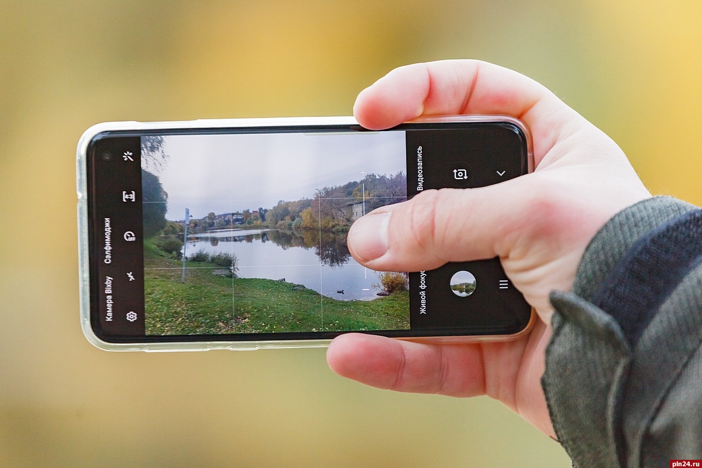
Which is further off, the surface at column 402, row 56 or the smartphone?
surface at column 402, row 56

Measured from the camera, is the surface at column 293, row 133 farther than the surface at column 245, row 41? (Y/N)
N

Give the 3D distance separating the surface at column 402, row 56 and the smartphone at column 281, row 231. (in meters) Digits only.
0.109

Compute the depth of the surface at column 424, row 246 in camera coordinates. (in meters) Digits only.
0.158

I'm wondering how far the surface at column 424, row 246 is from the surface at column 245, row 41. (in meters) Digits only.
0.130

